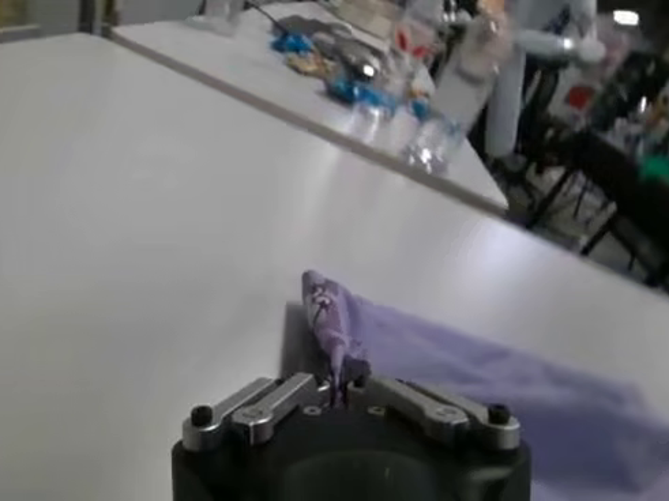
From the lens, the surface at (454, 179) is about 0.648 m away.
The surface at (126, 226) has a depth from the camera of 0.275 m.
The z-distance from the camera to the surface at (551, 275) is 0.497 m.
Given the surface at (511, 74) and the surface at (646, 244), the farther one from the lens is the surface at (646, 244).
The surface at (578, 31) appears at a camera distance of 1.788 m.
From where the picture was taken, the surface at (232, 188) is about 0.370 m away.
